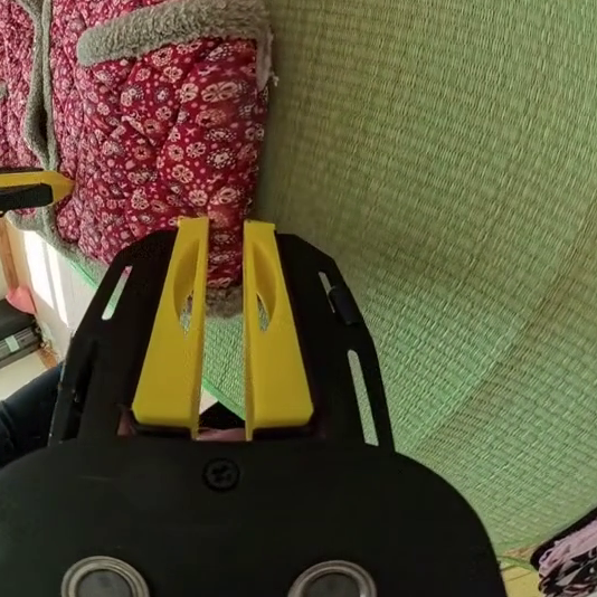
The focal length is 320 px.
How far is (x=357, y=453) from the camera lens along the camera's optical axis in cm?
5.8

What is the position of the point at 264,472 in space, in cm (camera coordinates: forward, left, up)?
(5.2, 0.5, -3.1)

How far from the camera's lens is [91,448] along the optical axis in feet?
0.153

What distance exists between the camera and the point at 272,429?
68mm

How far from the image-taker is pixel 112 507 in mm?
41

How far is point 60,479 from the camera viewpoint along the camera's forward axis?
4.1 centimetres

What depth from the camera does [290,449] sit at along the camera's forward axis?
5.6cm

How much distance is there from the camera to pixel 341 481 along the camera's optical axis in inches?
2.12

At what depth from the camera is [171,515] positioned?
0.142 feet

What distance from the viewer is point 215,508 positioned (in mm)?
46

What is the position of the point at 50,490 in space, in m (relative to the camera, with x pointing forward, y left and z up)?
(0.039, 0.040, -0.037)
